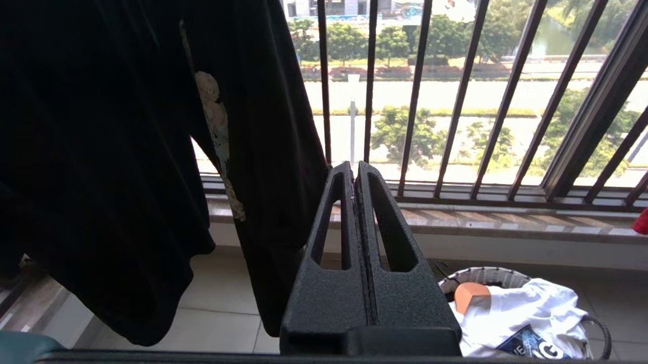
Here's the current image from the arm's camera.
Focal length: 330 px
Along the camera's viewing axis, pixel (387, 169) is 1.3 metres out.
